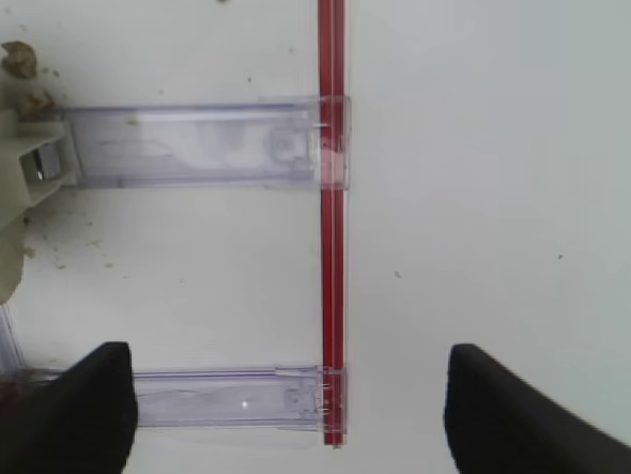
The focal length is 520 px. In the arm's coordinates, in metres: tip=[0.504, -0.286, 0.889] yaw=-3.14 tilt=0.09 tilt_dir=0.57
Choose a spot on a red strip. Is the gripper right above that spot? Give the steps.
Red strip: pixel (331, 213)
Going straight down, the gripper lands at: (311, 199)
Offset right in the image ≈ 0.008 m
Offset up in the image ≈ -0.006 m
Image right, in the arm's axes = (cos(yaw), sin(yaw)) = (cos(-3.14), sin(-3.14)) = (-1.000, -0.002)
Image up, in the arm's axes = (-sin(yaw), cos(yaw)) = (0.002, -1.000)
Move = offset right × image right + offset up × image up = 0.008 × (-1.000, -0.002) + (-0.006) × (0.002, -1.000) = (-0.008, 0.006) m
Target = tip + move = (0.504, -0.286) + (-0.008, 0.006) = (0.496, -0.280) m
Length of the move = √((-0.008)² + 0.006²) = 0.010 m
Lined up (within 0.02 m)? 0.010 < 0.02, so yes
